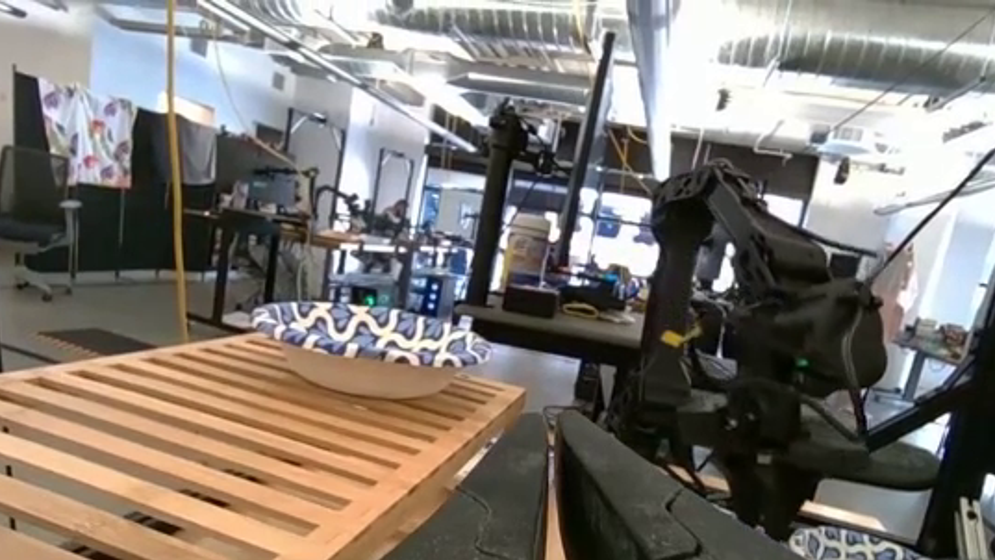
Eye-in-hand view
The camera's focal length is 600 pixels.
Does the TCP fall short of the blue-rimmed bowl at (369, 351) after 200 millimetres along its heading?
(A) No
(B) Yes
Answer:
B
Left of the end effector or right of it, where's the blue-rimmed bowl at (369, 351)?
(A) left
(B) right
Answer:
A
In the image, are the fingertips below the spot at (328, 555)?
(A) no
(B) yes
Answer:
A
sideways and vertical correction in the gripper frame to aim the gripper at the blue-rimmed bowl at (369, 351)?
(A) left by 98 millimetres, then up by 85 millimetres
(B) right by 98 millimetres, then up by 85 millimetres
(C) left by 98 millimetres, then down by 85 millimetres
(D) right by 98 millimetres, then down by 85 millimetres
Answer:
C
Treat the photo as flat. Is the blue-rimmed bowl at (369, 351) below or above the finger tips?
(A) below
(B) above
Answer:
B
